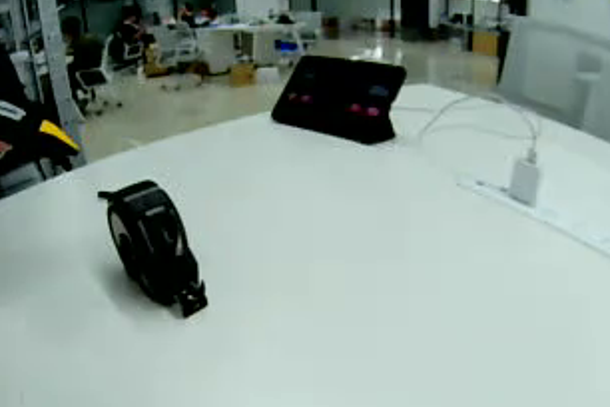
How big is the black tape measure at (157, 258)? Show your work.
Physical span ~ 9.9 cm
Opposite edges: (130, 185), (173, 301)
Apparent span = sqrt((173 - 130)**2 + (301 - 185)**2) = 124 px
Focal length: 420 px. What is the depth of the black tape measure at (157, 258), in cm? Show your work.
Depth = focal length * physical span / apparent span = 420 * 9.9 / 124 = 33.5 cm
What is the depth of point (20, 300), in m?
0.346
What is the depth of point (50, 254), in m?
0.406
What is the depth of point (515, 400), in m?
0.230
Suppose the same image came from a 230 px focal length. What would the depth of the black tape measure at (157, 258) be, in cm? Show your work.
Depth = focal length * physical span / apparent span = 230 * 9.9 / 124 = 18.4 cm
